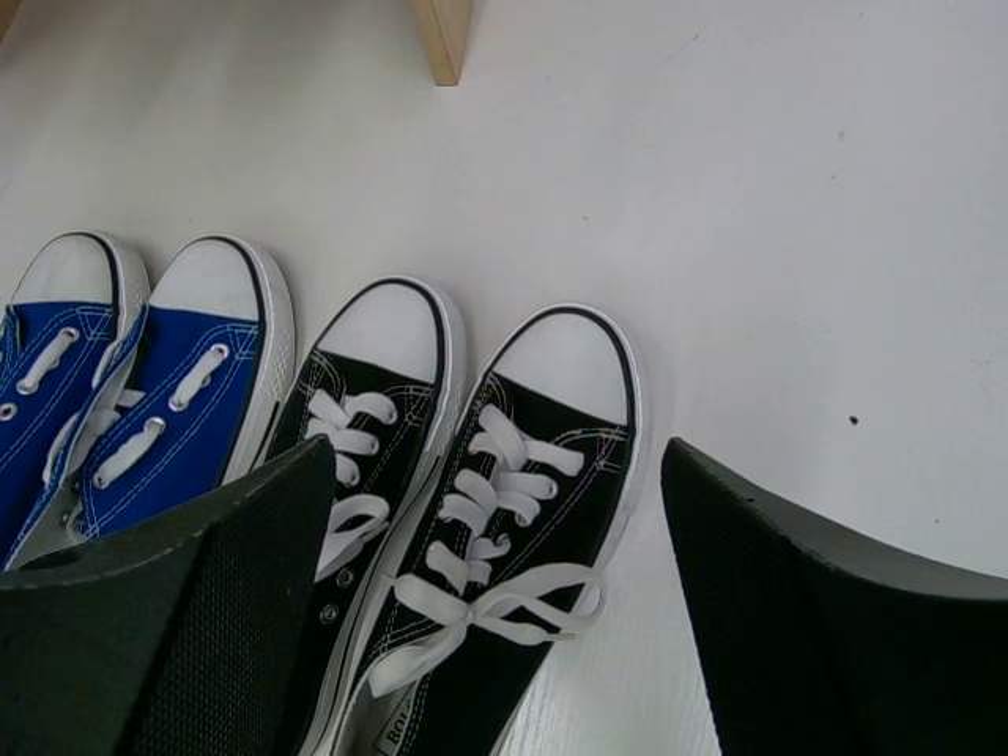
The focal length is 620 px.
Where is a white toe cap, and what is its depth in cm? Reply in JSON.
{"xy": [564, 358], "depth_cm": 28.9}
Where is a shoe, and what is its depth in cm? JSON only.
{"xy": [492, 578], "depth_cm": 24.8}
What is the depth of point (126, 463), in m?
0.292
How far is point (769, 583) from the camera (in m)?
0.088
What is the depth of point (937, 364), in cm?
30.1
